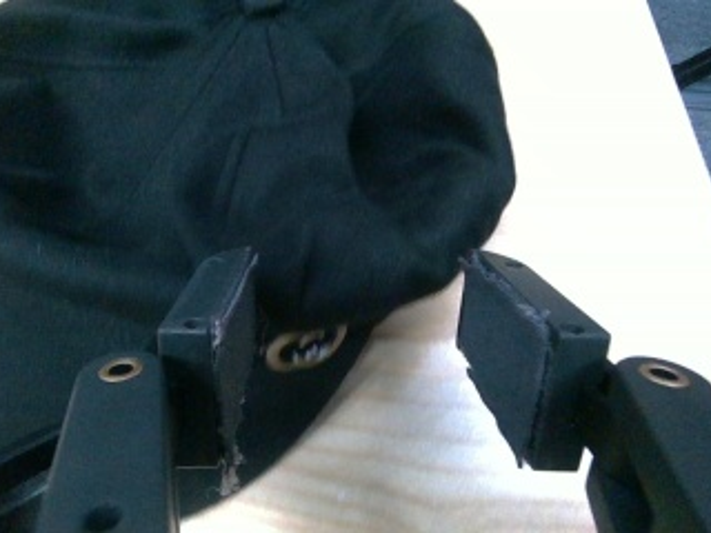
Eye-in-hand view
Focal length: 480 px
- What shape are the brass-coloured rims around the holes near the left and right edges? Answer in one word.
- Round
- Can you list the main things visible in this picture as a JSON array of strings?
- ["black cap", "black gripper fingers", "light wooden surface"]
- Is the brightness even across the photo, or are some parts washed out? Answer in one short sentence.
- It is uneven, with the upper right area washed out to nearly white.
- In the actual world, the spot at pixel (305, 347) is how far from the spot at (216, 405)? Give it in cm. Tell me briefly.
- It comes to 5.9 centimetres.
